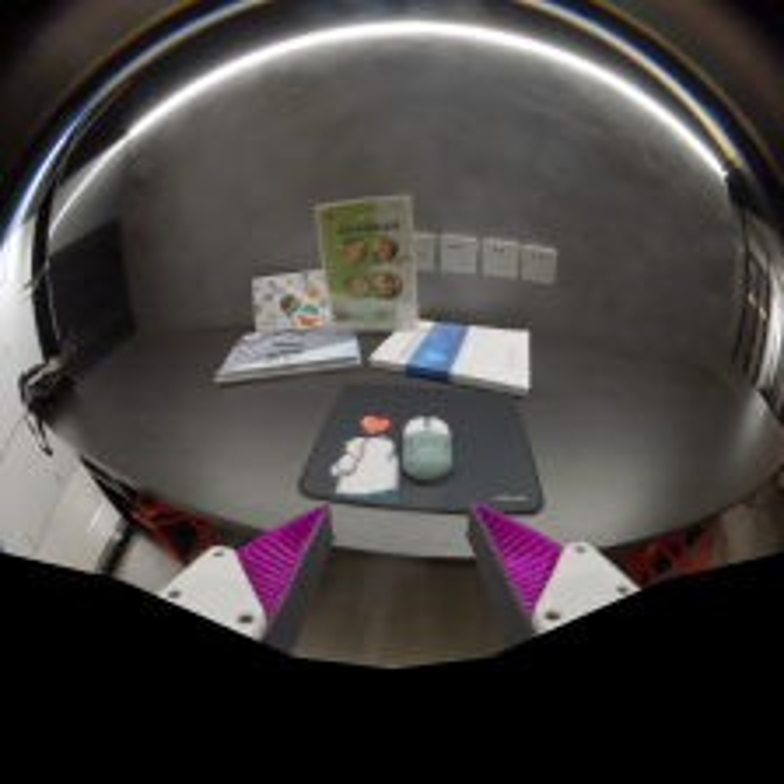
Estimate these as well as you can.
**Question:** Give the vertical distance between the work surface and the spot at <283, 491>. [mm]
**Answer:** ~0 millimetres

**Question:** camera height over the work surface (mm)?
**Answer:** ~284 millimetres

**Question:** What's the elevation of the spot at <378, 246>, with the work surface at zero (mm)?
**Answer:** ~216 millimetres

